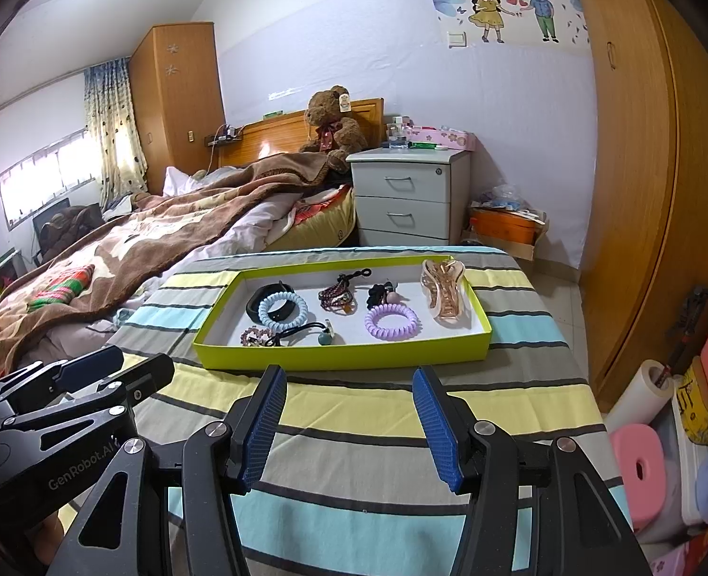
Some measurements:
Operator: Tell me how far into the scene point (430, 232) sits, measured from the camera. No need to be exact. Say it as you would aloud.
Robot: one thousand forty-six millimetres
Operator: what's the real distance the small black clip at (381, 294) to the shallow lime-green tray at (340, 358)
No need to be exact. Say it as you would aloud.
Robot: one hundred seven millimetres
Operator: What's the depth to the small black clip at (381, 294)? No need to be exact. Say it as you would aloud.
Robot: three hundred twenty-three millimetres
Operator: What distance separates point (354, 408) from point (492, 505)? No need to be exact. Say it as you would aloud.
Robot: one hundred seventy-eight millimetres
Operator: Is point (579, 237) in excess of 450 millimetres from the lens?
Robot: yes
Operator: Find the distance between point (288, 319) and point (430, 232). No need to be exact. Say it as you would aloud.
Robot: eight hundred forty-seven millimetres
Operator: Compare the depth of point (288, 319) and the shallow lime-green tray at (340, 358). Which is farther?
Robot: point (288, 319)
